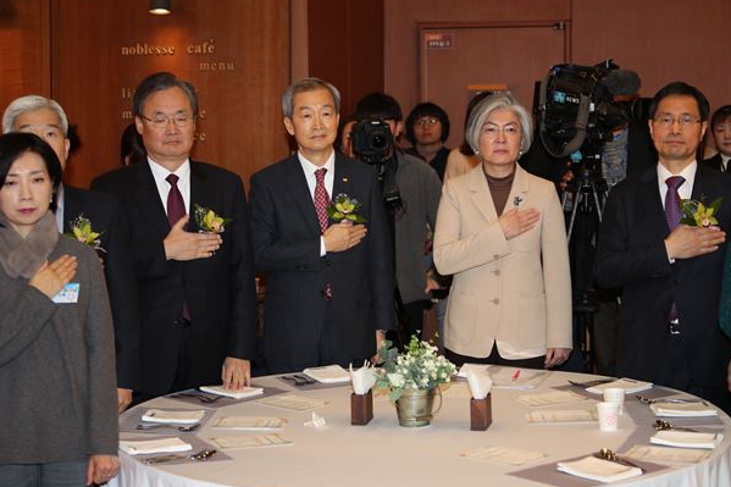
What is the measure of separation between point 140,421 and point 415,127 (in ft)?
15.3

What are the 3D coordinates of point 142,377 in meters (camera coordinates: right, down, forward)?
(-0.76, 0.46, 3.63)

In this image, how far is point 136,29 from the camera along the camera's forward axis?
6.70m

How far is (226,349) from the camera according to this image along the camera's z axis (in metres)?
3.77

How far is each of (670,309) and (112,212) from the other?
202cm

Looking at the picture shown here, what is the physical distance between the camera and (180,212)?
377 centimetres

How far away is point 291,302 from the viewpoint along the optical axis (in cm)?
397

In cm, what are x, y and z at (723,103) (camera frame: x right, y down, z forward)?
(299, -117, 894)

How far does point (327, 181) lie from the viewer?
4.08m

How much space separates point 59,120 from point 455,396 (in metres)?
1.55

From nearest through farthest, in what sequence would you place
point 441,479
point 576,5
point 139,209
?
point 441,479 → point 139,209 → point 576,5

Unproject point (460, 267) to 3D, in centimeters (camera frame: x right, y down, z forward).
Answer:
(36, 9, 410)

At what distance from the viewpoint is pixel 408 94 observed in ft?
30.1

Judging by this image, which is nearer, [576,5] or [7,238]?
[7,238]

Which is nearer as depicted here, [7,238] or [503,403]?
[7,238]

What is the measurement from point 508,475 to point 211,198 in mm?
1731

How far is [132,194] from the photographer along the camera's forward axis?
3.72 meters

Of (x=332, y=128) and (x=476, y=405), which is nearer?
(x=476, y=405)

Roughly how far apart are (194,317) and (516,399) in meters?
1.16

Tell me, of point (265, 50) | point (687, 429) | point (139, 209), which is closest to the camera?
point (687, 429)

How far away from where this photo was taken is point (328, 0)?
22.6 ft

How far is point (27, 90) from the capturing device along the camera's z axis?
6.78 metres

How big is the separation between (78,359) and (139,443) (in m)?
0.27
